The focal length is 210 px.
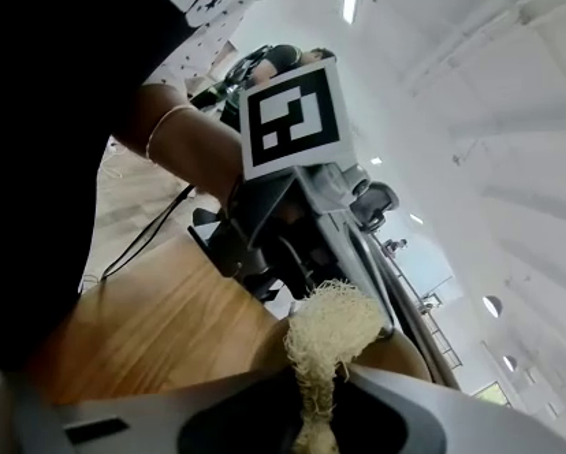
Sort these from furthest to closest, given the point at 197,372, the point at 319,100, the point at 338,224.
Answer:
the point at 197,372
the point at 338,224
the point at 319,100

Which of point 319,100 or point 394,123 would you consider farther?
point 394,123

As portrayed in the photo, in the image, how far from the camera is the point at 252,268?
16.1cm

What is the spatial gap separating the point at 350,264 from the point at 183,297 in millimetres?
345

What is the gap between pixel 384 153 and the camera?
4.341 m

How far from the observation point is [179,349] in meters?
0.277

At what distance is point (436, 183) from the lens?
3.873 meters

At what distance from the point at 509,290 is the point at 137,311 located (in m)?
6.872

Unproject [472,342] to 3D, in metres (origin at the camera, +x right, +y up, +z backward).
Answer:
(6.136, -3.625, -4.295)

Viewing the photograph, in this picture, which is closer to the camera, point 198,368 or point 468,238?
point 198,368

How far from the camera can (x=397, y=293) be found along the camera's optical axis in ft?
2.378

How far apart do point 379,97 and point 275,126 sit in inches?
197.14

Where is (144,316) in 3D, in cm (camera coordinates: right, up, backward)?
(-22.4, -13.1, -28.2)

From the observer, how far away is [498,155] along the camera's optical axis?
7.725 ft

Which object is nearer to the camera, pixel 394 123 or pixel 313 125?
pixel 313 125

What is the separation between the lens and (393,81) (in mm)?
3467

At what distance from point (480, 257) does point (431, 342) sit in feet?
18.174

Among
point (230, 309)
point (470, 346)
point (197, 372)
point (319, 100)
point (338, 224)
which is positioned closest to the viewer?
point (319, 100)

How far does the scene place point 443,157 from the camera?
11.653ft

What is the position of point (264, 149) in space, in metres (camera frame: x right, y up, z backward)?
(-0.011, 0.045, -0.121)

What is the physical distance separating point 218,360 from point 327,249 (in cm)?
30.4

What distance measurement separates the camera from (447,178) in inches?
144.46

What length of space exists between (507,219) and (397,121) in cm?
317.8
